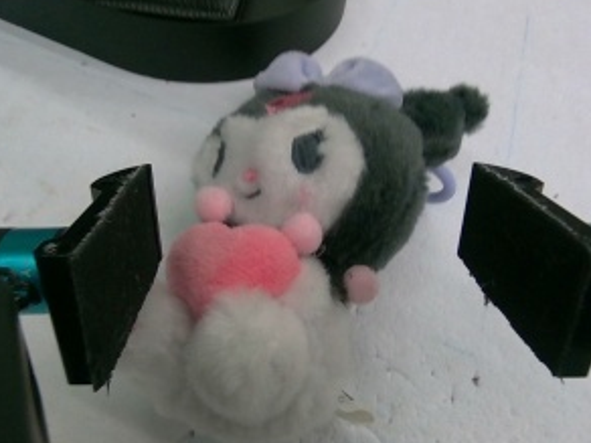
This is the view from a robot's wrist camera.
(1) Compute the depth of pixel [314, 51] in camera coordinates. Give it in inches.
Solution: 8.2 in.
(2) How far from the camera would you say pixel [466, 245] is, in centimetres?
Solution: 11.0 cm.
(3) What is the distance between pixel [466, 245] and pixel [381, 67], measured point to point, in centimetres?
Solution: 6.4 cm.
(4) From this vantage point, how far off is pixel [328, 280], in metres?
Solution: 0.108 m.
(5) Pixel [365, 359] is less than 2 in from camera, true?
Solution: No.
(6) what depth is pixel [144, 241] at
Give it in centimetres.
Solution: 9.2 cm.
